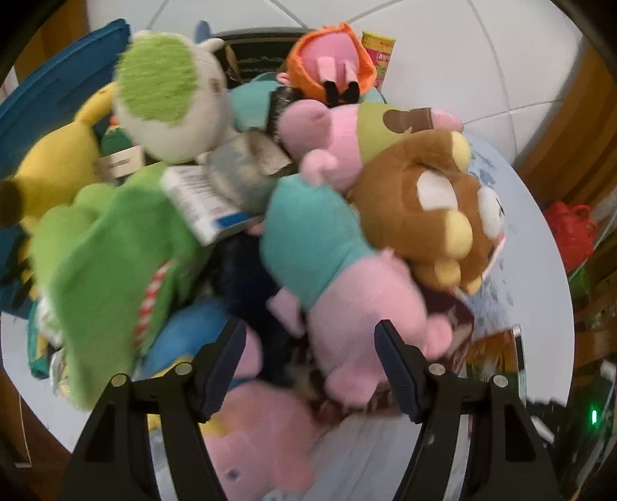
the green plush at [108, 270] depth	10.4 centimeters
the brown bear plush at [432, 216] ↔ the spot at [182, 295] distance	20.1 centimeters
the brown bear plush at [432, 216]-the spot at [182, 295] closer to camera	The brown bear plush at [432, 216]
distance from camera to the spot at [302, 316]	18.2 centimeters
